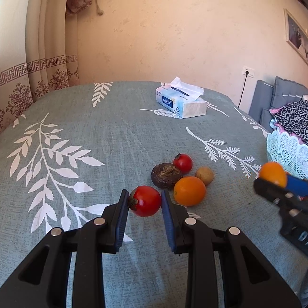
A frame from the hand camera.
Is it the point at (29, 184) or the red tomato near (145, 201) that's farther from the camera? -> point at (29, 184)
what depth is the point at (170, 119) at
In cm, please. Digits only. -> 33.2
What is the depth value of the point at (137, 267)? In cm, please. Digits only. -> 11.1
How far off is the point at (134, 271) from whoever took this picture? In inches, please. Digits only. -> 4.2
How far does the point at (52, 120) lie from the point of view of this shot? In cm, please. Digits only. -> 29.5
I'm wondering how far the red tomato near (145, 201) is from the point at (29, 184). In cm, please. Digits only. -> 19.1
